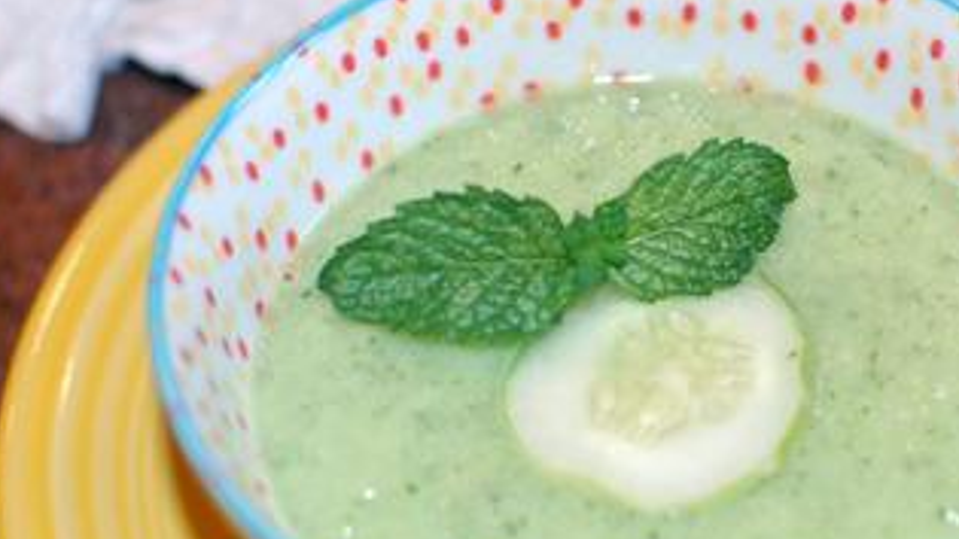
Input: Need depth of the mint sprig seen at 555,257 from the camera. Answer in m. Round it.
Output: Around 0.44 metres.
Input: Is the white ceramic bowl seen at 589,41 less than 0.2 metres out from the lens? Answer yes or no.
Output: No.
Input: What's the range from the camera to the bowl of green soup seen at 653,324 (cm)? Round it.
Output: Around 44 centimetres.
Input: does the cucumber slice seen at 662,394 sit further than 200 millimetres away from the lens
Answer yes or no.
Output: Yes.
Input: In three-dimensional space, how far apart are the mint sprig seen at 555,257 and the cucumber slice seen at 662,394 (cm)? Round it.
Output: Around 3 centimetres.
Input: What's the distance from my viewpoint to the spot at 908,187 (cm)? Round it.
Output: Around 46 centimetres.
